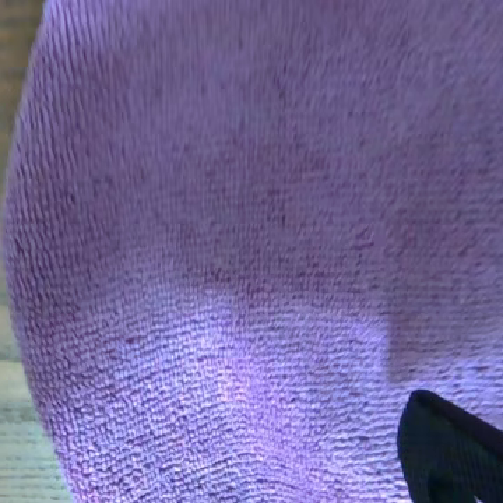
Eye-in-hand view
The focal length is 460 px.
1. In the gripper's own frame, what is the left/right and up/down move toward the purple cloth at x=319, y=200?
Right by 3.0 cm and up by 3.8 cm
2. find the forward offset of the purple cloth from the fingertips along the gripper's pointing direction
~2.5 cm
